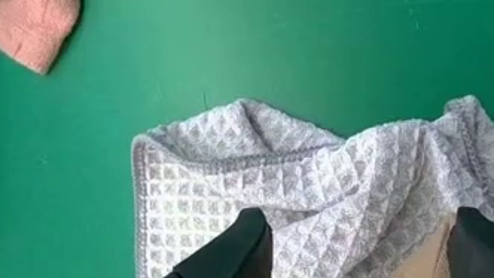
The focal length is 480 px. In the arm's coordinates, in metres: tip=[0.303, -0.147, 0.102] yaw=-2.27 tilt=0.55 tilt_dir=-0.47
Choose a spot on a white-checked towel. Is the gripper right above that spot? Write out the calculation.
White-checked towel: pixel (325, 189)
Where the gripper would land: (367, 237)
Gap right in the image: about -0.015 m
Gap up in the image: about 0.018 m
Image right, in the arm's axes = (cos(yaw), sin(yaw)) = (cos(-2.27), sin(-2.27)) = (-0.644, -0.765)
Image up, in the arm's axes = (-sin(yaw), cos(yaw)) = (0.765, -0.644)
Move = gap right * image right + gap up * image up = -0.015 * (-0.644, -0.765) + 0.018 * (0.765, -0.644) = (0.023, 0.000) m
Target = tip + move = (0.303, -0.147) + (0.023, 0.000) = (0.326, -0.147) m
Distance to move = sqrt(0.023^2 + 0.000^2) = 0.023 m
Lined up (within 0.02 m)? 0.023 >= 0.02, so no
